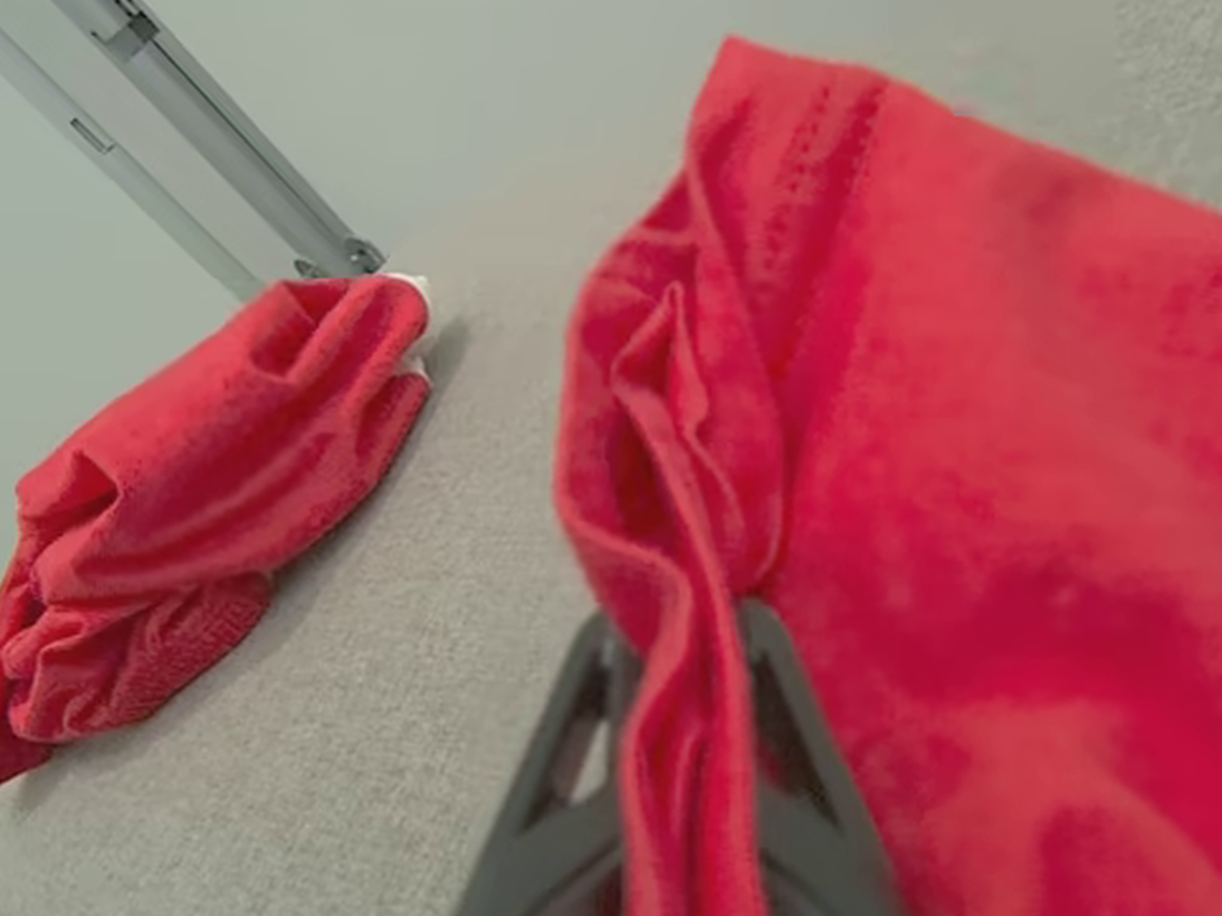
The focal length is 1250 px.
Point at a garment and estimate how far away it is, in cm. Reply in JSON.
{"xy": [231, 456], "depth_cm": 35.9}
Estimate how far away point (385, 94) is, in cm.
102.7
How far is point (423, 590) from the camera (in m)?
0.33
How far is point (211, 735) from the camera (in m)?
0.36
